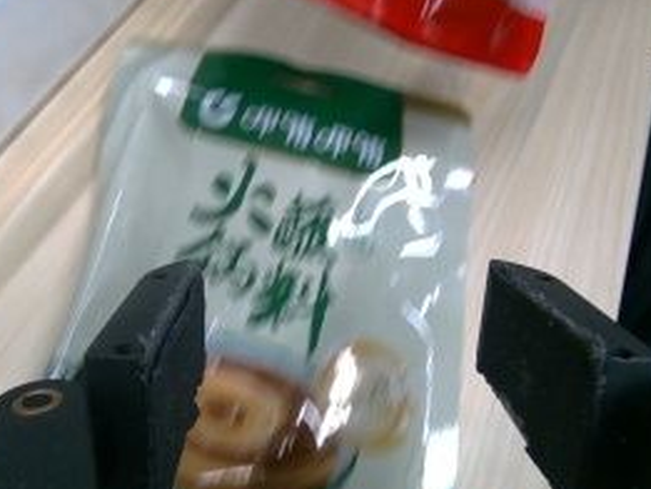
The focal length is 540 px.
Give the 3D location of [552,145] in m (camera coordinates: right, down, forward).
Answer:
(0.086, -0.037, 0.212)

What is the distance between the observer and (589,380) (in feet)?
0.233

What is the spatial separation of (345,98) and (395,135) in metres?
0.023

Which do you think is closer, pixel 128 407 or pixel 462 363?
pixel 128 407

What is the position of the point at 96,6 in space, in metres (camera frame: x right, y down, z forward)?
(-0.084, -0.087, 0.196)

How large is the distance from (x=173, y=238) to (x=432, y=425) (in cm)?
8.9

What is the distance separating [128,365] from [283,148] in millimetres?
122

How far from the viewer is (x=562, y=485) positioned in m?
0.076

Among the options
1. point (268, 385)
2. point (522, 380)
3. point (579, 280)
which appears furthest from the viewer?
point (579, 280)

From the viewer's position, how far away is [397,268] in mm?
170

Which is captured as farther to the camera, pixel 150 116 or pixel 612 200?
pixel 612 200

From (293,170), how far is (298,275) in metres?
0.037

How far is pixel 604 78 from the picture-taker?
0.770 ft

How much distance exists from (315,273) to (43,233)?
0.083 meters

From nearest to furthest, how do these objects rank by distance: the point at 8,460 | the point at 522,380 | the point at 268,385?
the point at 8,460
the point at 522,380
the point at 268,385

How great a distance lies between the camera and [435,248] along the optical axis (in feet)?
0.583

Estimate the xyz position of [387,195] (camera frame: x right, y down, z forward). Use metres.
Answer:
(0.020, -0.016, 0.180)

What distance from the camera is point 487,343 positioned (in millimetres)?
99

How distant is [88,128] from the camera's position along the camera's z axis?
179 mm

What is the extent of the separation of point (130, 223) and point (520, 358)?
10.6 centimetres

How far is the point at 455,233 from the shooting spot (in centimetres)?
18.3

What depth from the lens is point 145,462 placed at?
6.7cm

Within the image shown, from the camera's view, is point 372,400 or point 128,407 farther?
point 372,400
